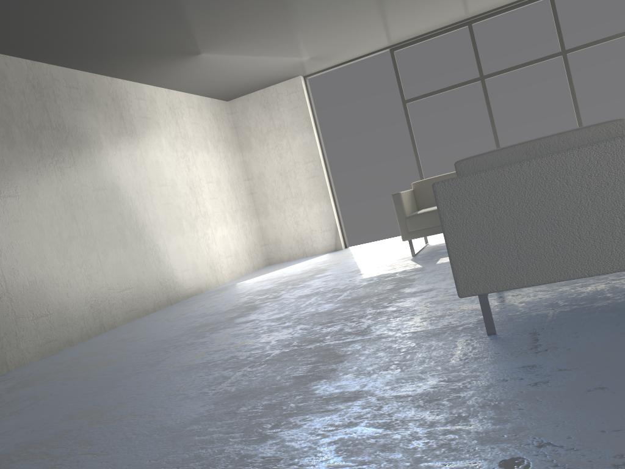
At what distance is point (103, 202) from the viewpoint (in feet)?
17.1

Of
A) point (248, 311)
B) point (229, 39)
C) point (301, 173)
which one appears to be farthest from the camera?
point (301, 173)

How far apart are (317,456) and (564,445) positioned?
572mm

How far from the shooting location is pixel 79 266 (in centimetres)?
478

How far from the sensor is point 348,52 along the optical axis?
22.9ft

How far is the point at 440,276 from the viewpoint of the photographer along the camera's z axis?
11.5 ft

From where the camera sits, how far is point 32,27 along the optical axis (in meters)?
4.16

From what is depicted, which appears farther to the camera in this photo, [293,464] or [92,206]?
[92,206]

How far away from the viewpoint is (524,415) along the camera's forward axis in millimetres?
1293

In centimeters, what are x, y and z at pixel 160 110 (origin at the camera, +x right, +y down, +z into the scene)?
(-179, -146, 640)

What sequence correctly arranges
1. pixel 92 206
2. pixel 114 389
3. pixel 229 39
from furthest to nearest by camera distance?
pixel 229 39 → pixel 92 206 → pixel 114 389

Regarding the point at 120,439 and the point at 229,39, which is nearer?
the point at 120,439

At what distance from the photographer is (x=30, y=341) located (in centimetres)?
419

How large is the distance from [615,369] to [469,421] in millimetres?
432

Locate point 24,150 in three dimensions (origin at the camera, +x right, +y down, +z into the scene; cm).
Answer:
(-240, -70, 451)

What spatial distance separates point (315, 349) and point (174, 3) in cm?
327

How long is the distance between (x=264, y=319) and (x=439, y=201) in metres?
1.86

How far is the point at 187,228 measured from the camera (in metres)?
6.39

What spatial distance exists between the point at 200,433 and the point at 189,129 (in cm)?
566

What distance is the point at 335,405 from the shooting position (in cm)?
167

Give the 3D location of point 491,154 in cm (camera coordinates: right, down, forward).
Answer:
(65, -29, 196)

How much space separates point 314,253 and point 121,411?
224 inches

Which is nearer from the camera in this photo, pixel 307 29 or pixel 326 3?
pixel 326 3
